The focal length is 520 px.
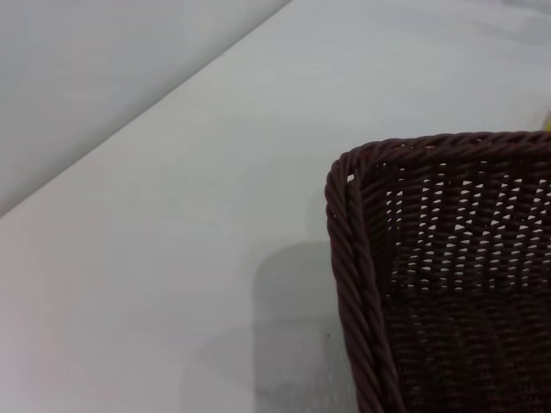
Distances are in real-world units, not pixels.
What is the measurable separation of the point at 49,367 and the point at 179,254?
105 mm

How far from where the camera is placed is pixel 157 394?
291 mm

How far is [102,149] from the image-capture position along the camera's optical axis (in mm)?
435

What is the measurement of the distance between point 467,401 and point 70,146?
334 millimetres

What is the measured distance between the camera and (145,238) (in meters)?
0.369

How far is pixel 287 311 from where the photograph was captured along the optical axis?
330mm

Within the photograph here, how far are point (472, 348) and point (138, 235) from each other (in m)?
0.230

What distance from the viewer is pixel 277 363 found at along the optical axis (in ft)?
1.004

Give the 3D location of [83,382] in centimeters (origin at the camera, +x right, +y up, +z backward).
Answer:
(-10.4, -9.7, -29.7)

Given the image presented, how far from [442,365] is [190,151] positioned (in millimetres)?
251

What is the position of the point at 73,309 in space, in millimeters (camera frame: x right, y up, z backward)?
(-122, -63, -330)

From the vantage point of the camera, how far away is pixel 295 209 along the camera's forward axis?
0.393 metres

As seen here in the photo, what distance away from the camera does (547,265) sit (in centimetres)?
33.5

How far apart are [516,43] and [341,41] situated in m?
0.188

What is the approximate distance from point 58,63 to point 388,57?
32.2cm

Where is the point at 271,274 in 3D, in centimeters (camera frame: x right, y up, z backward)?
(0.1, -4.4, -35.0)

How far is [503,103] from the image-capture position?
49.2 cm

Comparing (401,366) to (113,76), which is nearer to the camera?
(401,366)

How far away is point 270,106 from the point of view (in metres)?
0.480

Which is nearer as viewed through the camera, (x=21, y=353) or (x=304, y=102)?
(x=21, y=353)

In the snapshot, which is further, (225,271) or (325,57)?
(325,57)
